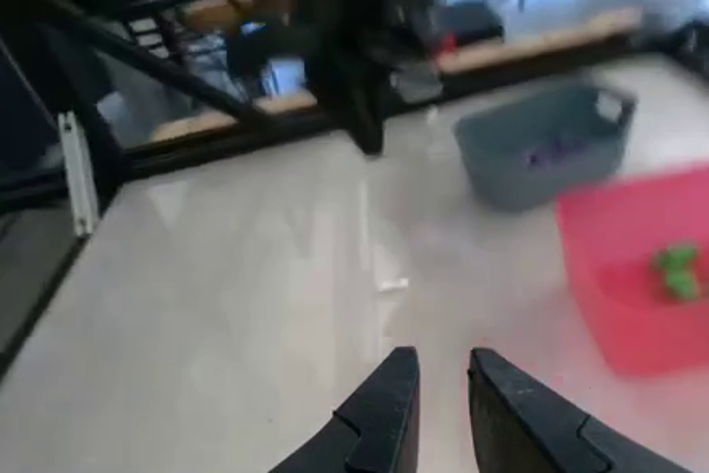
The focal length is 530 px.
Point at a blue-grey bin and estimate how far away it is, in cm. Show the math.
Pixel: (578, 110)
Edge pixels: (468, 172), (632, 116)
Size in the image = sqrt((632 - 468)^2 + (172 - 116)^2) = 173 px
True size ≈ 16.5 cm
Distance = focal length * true size / size in the image = 530 * 16.5 / 173 = 50.5 cm
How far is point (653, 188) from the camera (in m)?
0.37
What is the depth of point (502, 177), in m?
0.46
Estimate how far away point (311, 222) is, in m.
0.54
